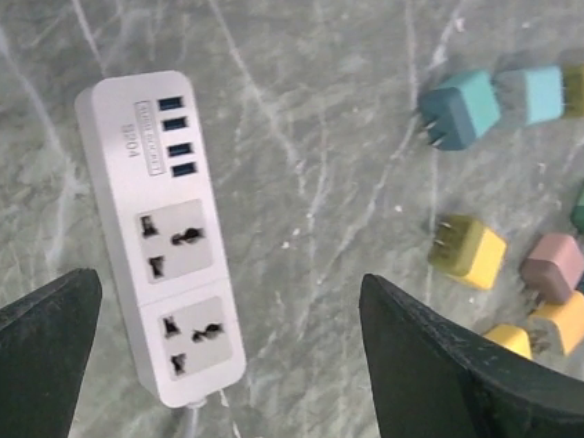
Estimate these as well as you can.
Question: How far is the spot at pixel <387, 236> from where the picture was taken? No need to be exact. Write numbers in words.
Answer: three hundred seventy-one millimetres

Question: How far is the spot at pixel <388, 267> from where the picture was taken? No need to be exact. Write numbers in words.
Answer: three hundred seventy-five millimetres

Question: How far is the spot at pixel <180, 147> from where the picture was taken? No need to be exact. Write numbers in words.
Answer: two hundred fifty-one millimetres

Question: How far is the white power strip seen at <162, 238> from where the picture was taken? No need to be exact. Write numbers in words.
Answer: two hundred forty-nine millimetres

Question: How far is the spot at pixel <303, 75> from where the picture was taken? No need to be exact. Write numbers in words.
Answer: three hundred twenty-three millimetres

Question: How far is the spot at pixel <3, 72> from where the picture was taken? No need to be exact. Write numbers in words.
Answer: two hundred thirty-three millimetres

